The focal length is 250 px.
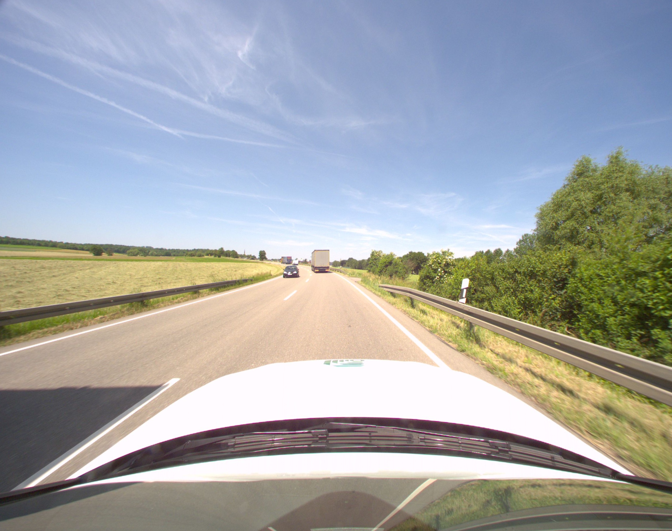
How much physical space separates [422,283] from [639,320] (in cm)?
1400

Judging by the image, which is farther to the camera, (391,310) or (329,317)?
(391,310)

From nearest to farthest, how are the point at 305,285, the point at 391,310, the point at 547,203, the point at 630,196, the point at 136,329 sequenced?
the point at 136,329, the point at 391,310, the point at 305,285, the point at 630,196, the point at 547,203

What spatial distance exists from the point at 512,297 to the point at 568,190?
1018 inches

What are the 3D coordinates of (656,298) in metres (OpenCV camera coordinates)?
(6.79, 0.73, 5.40)

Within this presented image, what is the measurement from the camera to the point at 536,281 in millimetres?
9821

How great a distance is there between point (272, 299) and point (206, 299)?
10.5 ft

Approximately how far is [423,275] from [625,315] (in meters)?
13.5

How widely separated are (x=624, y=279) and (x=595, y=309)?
987mm

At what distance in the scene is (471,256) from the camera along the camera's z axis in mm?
14161

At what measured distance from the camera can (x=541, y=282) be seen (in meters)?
8.67

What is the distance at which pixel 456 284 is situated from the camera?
13.8 meters

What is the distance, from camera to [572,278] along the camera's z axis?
7862mm

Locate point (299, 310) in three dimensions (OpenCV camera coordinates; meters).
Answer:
(-1.40, 1.56, 8.55)

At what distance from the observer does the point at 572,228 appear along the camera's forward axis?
25.2 metres

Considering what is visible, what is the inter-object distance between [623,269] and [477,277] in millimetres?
6646

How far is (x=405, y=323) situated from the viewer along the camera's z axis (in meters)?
6.41

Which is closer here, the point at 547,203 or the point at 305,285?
the point at 305,285

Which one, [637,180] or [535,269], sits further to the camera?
[637,180]

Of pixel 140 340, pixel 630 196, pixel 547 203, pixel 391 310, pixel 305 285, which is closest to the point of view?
pixel 140 340

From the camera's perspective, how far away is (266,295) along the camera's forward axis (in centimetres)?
1299

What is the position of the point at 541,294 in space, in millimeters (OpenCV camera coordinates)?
(7028, 1060, 8796)

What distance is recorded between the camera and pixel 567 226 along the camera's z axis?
83.0 feet
